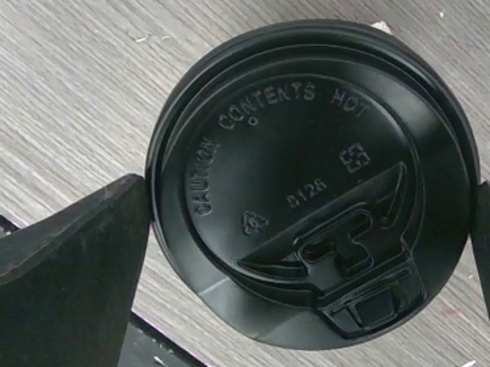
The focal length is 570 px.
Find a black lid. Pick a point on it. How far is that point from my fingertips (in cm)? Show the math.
Where the fingertips would meet: pixel (307, 192), depth ≈ 14.9 cm
Black lid: pixel (312, 172), depth ≈ 14.0 cm
Ahead = object depth − fingertip depth = 14.0 − 14.9 = -0.9 cm
Right of the fingertips ≈ 0.1 cm
Down from the fingertips ≈ -0.6 cm
Distance = √(ahead² + right² + down²) = √((-0.9)² + 0.1² + (-0.6)²) = 1.1 cm
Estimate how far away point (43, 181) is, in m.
0.272
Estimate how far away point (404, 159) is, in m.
0.139
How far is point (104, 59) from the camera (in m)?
0.254
